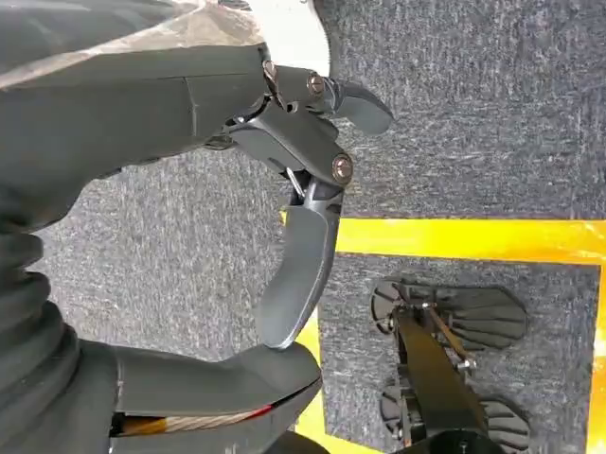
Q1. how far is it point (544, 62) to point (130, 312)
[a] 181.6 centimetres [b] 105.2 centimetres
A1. b

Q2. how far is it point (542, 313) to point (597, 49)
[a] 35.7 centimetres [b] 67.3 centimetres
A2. a

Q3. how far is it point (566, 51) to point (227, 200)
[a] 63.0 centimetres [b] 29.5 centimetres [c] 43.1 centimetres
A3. a

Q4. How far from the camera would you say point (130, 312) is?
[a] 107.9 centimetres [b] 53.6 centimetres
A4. a

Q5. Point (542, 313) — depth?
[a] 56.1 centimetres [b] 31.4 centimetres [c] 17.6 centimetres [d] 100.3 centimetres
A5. a

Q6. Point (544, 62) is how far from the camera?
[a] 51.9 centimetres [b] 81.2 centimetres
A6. a

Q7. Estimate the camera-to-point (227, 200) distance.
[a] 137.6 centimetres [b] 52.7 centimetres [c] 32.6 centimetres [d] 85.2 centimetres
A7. d

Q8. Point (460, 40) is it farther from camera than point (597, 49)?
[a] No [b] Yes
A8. b

